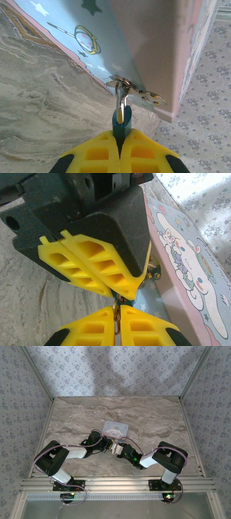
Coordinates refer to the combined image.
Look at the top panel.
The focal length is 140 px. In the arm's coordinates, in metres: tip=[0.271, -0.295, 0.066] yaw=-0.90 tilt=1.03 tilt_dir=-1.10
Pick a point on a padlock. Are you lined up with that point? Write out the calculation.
Padlock: at (121, 122)
Spot straight below the gripper: (65, 110)
Gap right in the picture ≈ -0.002 m
Gap up in the picture ≈ 0.022 m, after correcting for the viewing angle (in raw pixels, the point is below the landing spot)
Picture right, in the arm's axes = (cos(yaw), sin(yaw)) = (cos(-0.90), sin(-0.90)) = (0.622, -0.783)
Picture up, in the arm's axes = (-sin(yaw), cos(yaw)) = (0.783, 0.622)
Move = gap right × picture right + gap up × picture up = -0.002 × (0.622, -0.783) + 0.022 × (0.783, 0.622) = (0.016, 0.015) m
New position = tip + move = (0.271, -0.295) + (0.016, 0.015) = (0.287, -0.280) m
Length of the move = √(0.016² + 0.015²) = 0.022 m
Lined up (within 0.02 m)? 0.022 ≥ 0.02, so no
